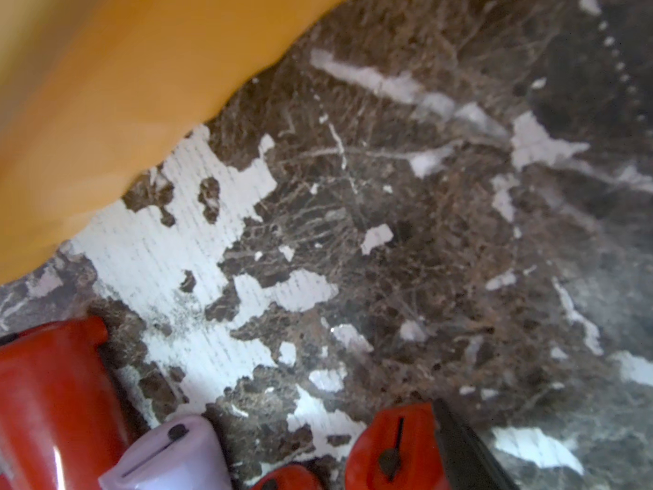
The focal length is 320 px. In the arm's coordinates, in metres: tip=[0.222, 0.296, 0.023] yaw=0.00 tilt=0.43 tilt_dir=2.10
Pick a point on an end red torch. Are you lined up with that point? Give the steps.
End red torch: pixel (392, 466)
Where the gripper would land: (356, 422)
Gap right in the picture ≈ 0.013 m
Gap up in the picture ≈ -0.002 m
Picture right, in the arm's axes = (cos(yaw), sin(yaw)) = (cos(0.00), sin(0.00)) = (1.000, 0.000)
Picture up, in the arm's axes = (-sin(yaw), cos(yaw)) = (0.000, 1.000)
Move = gap right × picture right + gap up × picture up = 0.013 × (1.000, 0.000) + (-0.002) × (0.000, 1.000) = (0.013, -0.002) m
Goal = tip + move = (0.222, 0.296) + (0.013, -0.002) = (0.235, 0.294) m
Length of the move = √(0.013² + (-0.002)²) = 0.013 m
Lined up (within 0.02 m)? 0.013 < 0.02, so yes
